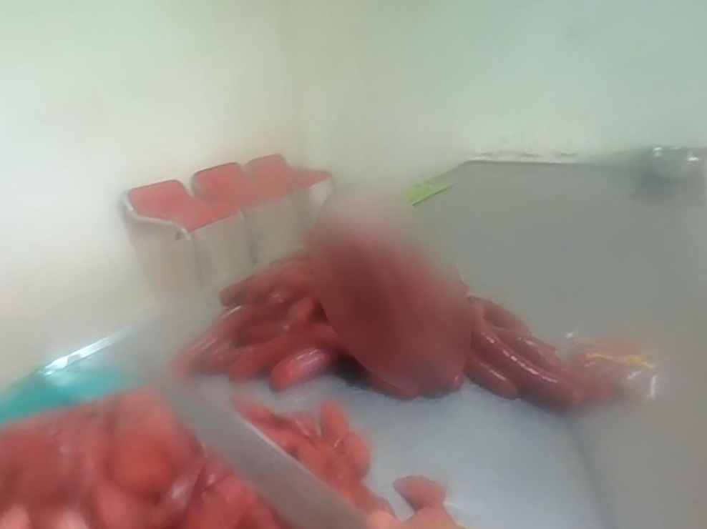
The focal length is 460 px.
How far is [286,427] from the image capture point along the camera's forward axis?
26.44 inches

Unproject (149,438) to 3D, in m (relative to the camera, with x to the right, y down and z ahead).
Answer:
(-0.209, 0.179, 0.477)

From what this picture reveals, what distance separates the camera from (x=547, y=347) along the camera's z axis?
784mm

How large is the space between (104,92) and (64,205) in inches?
23.68

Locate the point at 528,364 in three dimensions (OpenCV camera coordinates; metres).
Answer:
(0.289, 0.165, 0.767)

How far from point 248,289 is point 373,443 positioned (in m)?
0.389

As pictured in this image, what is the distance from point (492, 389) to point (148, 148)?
7.501ft

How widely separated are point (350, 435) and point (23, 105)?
2.326m

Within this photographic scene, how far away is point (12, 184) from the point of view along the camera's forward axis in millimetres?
2184

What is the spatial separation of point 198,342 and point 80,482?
446mm

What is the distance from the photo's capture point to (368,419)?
0.808 meters

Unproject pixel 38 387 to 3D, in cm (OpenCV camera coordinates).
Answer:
(-58.6, 22.8, 86.4)

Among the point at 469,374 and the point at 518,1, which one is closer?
the point at 469,374

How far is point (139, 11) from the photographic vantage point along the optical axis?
7.397 ft

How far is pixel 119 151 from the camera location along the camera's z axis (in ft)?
7.941

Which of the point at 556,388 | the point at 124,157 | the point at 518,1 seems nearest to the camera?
the point at 556,388

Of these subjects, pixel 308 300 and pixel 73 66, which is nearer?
pixel 308 300

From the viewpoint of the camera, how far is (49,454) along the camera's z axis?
45.2 centimetres

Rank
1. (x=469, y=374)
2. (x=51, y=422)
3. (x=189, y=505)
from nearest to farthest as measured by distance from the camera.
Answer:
(x=189, y=505) < (x=51, y=422) < (x=469, y=374)

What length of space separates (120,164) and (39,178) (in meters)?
0.370

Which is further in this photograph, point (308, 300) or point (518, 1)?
point (518, 1)

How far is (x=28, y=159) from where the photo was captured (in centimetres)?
219.7

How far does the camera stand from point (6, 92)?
2.077 meters
